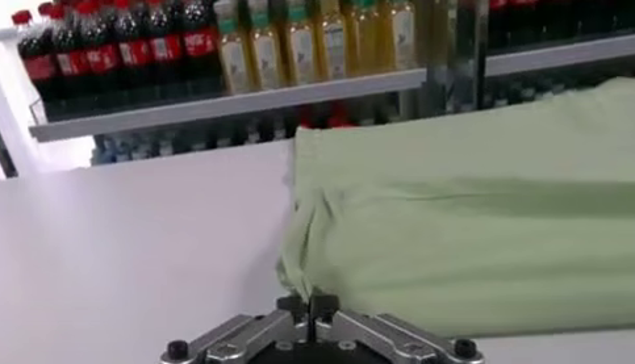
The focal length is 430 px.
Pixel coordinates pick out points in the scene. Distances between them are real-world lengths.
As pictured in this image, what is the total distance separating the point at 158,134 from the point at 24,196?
0.80m

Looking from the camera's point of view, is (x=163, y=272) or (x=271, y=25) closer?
(x=163, y=272)

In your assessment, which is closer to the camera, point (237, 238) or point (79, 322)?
point (79, 322)

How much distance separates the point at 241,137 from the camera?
1.17 metres

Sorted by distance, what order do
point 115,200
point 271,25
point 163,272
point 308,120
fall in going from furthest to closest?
point 308,120, point 271,25, point 115,200, point 163,272

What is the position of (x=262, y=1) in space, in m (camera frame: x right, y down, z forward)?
(-0.120, -0.384, 0.925)

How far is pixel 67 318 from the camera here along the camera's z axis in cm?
24.6

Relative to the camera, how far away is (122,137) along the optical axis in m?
1.22

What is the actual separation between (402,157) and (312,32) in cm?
63.8

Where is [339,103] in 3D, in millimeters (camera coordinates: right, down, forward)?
(58, -214, 1197)

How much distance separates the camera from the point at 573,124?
16.63 inches

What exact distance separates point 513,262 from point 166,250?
229 mm

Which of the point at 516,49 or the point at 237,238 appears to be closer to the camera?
the point at 237,238

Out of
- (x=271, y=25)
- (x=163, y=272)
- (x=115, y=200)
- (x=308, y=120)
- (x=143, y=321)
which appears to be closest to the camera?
(x=143, y=321)

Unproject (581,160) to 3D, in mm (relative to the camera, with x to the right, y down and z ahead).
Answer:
(212, -17, 364)

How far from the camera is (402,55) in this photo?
981mm

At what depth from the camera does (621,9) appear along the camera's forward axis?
994 millimetres

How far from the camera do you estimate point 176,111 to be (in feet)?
3.16

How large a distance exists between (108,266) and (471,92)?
2.646 feet

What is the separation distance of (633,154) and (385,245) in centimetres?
23.1

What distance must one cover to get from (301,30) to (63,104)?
576 mm

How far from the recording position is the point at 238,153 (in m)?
0.45

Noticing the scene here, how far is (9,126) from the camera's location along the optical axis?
62.92 inches
